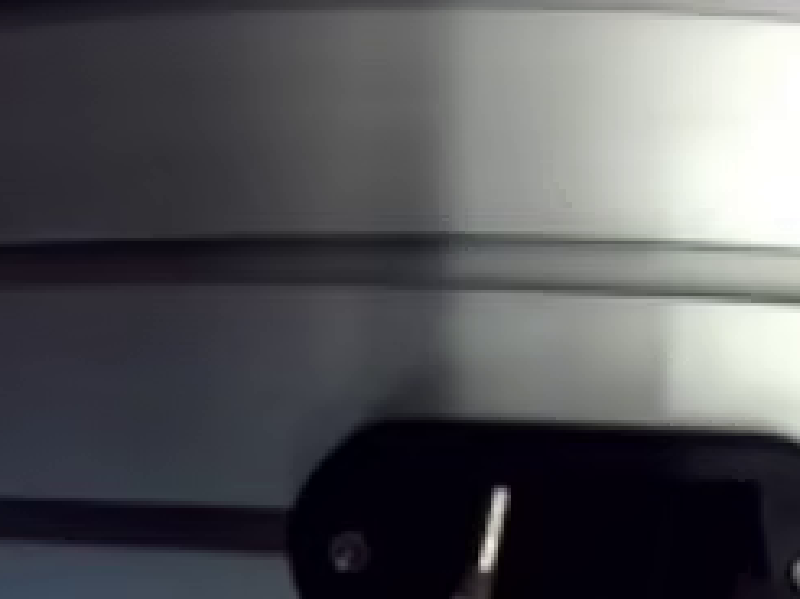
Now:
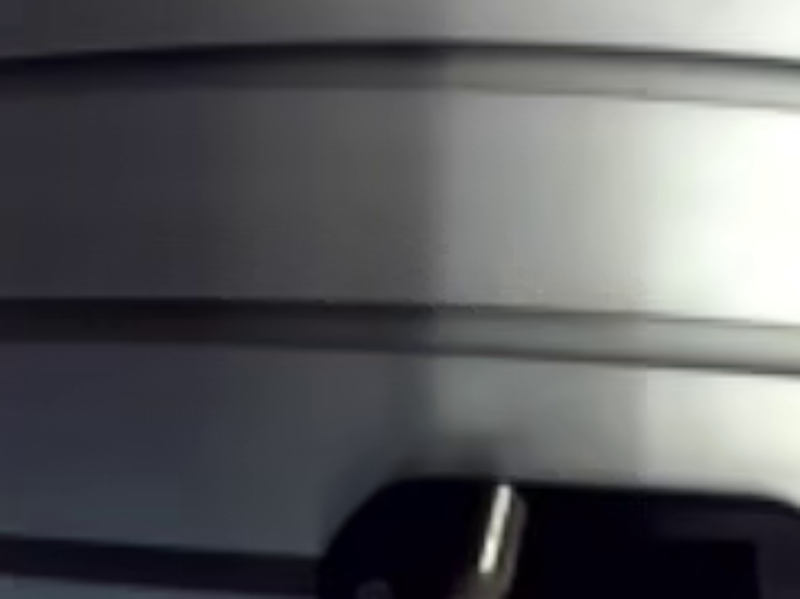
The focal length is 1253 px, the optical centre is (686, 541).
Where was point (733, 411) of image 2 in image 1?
[735, 343]
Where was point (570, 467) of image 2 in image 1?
[561, 406]
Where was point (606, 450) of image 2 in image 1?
[599, 388]
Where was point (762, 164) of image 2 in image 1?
[761, 80]
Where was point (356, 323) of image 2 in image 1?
[333, 260]
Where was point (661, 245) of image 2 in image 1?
[655, 168]
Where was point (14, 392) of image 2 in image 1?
out of view
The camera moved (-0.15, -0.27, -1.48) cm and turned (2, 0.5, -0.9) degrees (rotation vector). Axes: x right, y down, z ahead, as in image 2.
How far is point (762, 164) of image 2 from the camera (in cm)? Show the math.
In image 1: (761, 80)
Lens distortion: too large to triangulate
Depth by eye ≈ 22.3 cm
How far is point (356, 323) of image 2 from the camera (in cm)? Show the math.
In image 1: (333, 260)
Lens distortion: too large to triangulate
Depth by eye ≈ 23.4 cm
